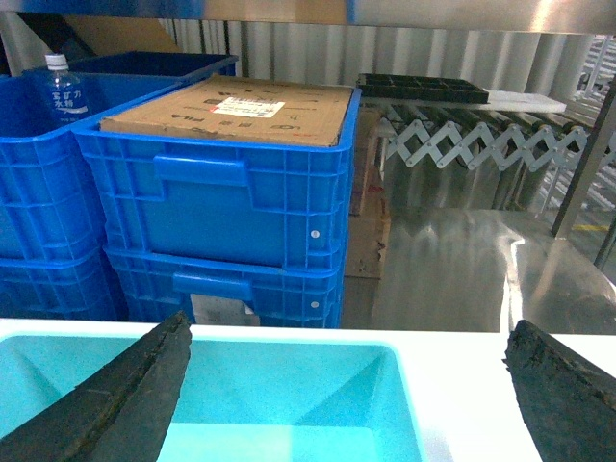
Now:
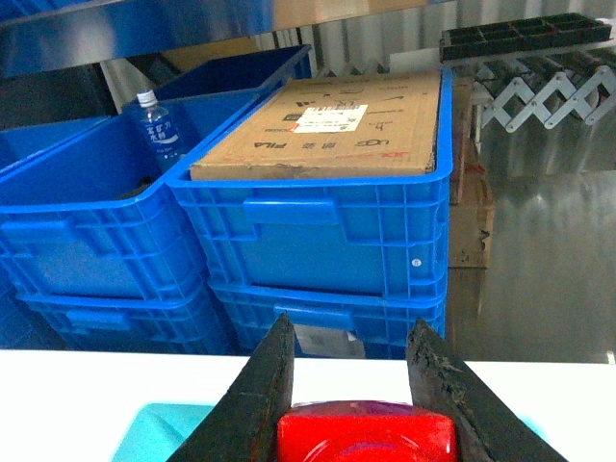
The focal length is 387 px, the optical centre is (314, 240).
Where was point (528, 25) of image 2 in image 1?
[429, 81]
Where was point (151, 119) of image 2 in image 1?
[59, 85]
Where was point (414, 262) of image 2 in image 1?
[313, 233]
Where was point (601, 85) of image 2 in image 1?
[479, 137]
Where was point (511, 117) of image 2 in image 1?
[411, 154]
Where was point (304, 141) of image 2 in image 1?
[222, 119]
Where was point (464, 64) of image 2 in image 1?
[375, 103]
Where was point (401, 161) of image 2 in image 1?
[309, 138]
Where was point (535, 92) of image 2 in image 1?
[430, 135]
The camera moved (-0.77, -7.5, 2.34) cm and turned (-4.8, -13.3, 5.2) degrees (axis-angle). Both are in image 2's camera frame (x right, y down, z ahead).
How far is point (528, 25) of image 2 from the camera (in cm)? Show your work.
Match in image 1: (429, 81)
Lens distortion: small
With the camera's turn undone = (429, 81) rotated by (4.8, 13.3, -5.2) degrees = (524, 7)
Shift in y = 7 − 25 = -18 px
Pixels from centre = 7 − 240 = -233 px
Depth = (focal length × move down − pixels from centre × move ahead) ÷ shift = (387 × (-7.5) − (-233) × 2.34) ÷ (-18) = (-2902.5 − (-545.22)) ÷ (-18) = -2357.28 ÷ (-18) = 131.0 cm
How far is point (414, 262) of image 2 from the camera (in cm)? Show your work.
Match in image 1: (313, 233)
Lens distortion: small
With the camera's turn undone = (313, 233) rotated by (4.8, 13.3, -5.2) degrees = (402, 196)
Shift in y = 196 − 262 = -66 px
Pixels from centre = 196 − 240 = -44 px
Depth = (focal length × move down − pixels from centre × move ahead) ÷ shift = (387 × (-7.5) − (-44) × 2.34) ÷ (-66) = (-2902.5 − (-102.96)) ÷ (-66) = -2799.54 ÷ (-66) = 42.4 cm
